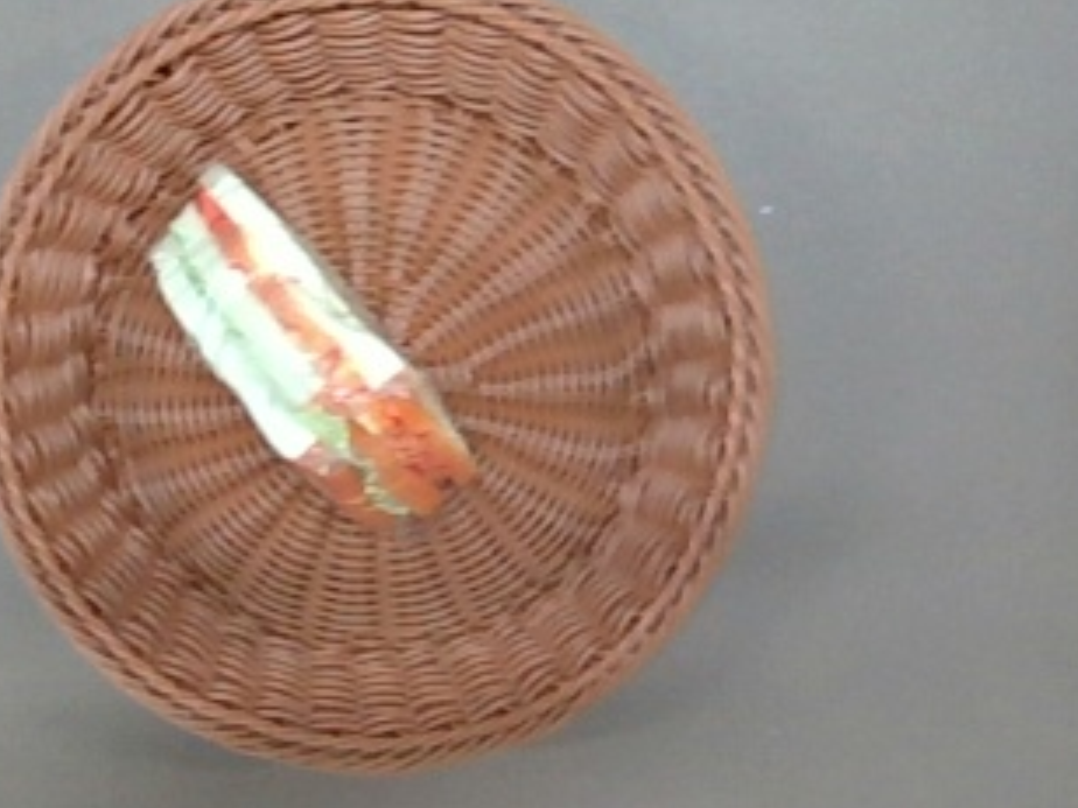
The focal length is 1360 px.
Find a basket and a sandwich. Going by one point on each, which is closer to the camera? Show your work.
Basket: pixel (117, 592), depth ≈ 52.6 cm
Sandwich: pixel (313, 355), depth ≈ 44.7 cm
Depths: 44.7 < 52.6
Closer: sandwich
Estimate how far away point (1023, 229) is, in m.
0.529
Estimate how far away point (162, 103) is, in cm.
48.9
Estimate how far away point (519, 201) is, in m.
0.518
